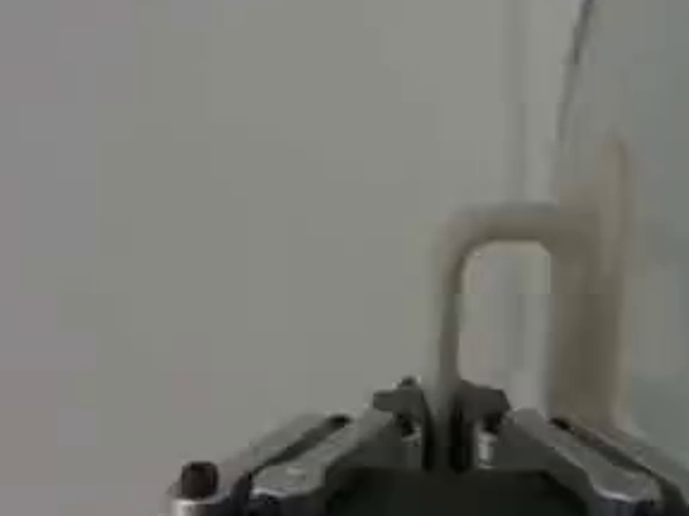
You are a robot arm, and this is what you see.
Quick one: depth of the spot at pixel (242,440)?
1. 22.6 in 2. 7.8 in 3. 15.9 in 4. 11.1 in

1

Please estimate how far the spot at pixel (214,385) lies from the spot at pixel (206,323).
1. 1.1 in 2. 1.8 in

2

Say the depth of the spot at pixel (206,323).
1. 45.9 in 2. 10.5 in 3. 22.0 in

3

